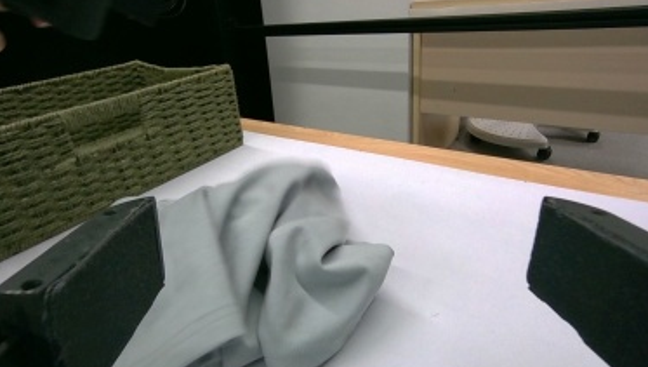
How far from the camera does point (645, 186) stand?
39.8 cm

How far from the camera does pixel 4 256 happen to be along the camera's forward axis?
350 millimetres

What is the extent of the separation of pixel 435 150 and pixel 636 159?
1.54 meters

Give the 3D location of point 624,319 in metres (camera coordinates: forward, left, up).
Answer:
(0.070, -0.055, -0.025)

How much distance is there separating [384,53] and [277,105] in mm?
645

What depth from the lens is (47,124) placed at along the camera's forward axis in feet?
1.17

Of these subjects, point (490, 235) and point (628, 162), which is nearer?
point (490, 235)

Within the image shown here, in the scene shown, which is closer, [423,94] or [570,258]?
[570,258]

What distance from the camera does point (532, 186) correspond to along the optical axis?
0.39m

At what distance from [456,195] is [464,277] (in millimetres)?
122

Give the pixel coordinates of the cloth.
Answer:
[282,270]

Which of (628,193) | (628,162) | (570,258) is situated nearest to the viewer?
(570,258)

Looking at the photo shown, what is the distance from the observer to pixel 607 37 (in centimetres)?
108.5

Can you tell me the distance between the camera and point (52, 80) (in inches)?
21.95

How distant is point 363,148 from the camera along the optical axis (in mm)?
564

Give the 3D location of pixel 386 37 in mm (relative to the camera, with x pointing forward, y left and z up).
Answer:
(1421, -233, 546)

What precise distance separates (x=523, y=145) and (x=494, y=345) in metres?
1.68

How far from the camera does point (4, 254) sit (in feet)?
1.15
